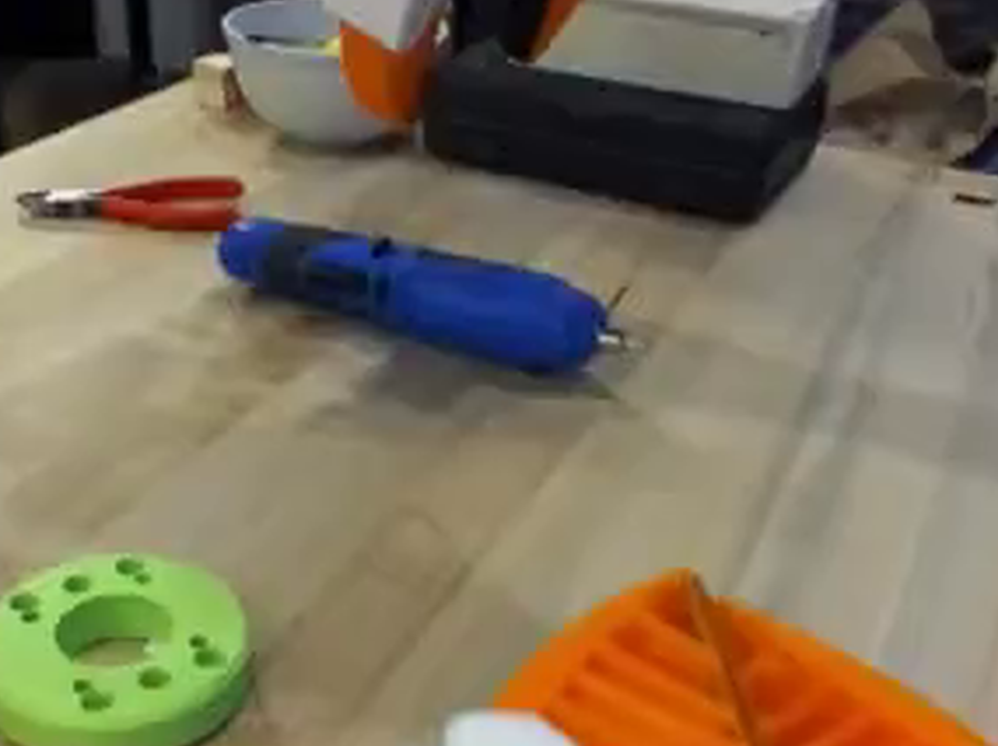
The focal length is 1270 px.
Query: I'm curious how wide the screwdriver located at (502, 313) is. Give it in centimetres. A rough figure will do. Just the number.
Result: 4
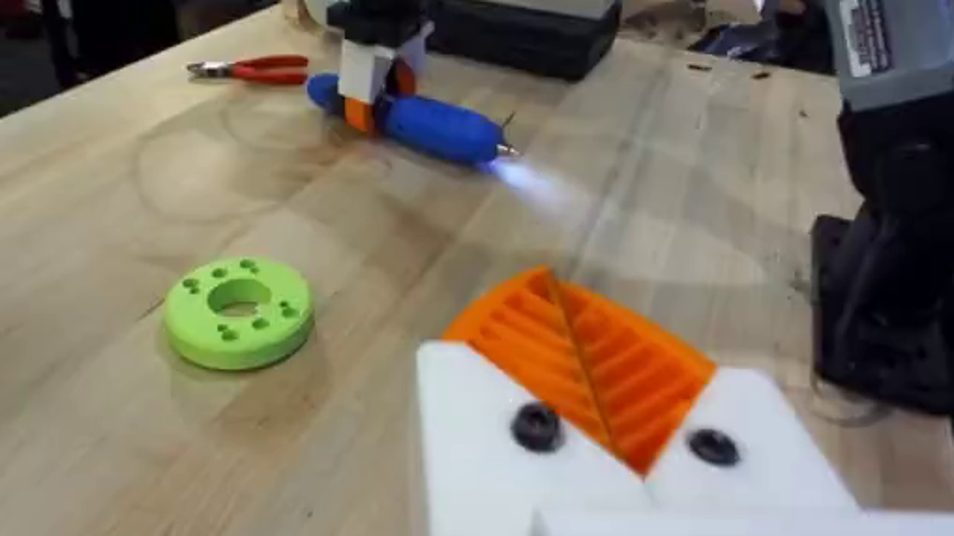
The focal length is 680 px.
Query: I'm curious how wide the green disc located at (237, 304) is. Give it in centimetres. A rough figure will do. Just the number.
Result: 9
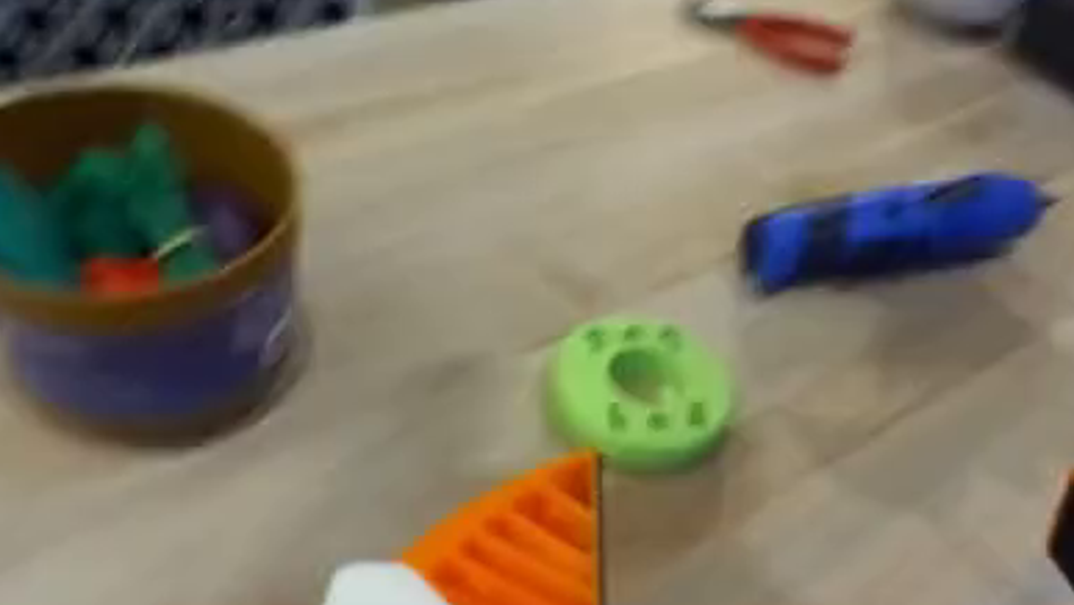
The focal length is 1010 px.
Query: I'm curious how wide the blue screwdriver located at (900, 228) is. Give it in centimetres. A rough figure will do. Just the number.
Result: 5
